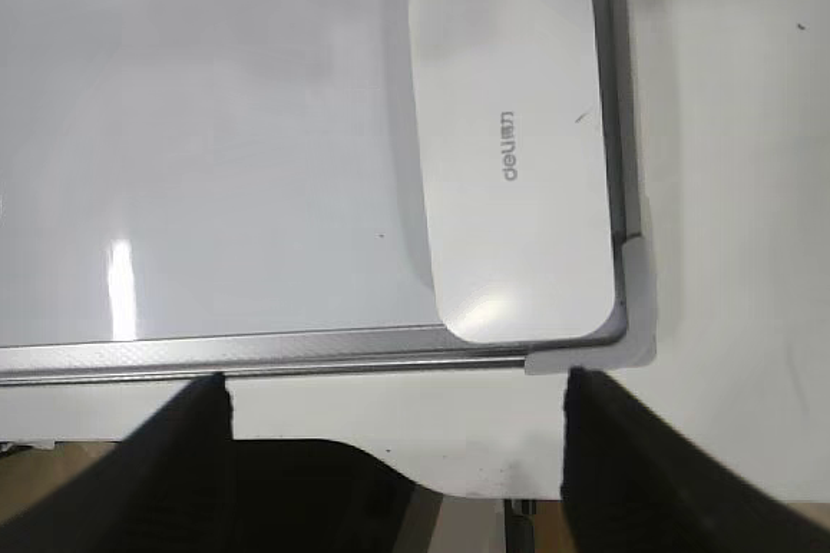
If the eraser switched sides relative to the gripper, would it end up on the camera's right?

no

Should a stitched panorama frame go on the left or right edge to reveal more space on the side of the gripper opposite the eraser?

left

If the blackboard @ (227,358) must leave the photo by the nearest side, which way does it travel, left or right?

left

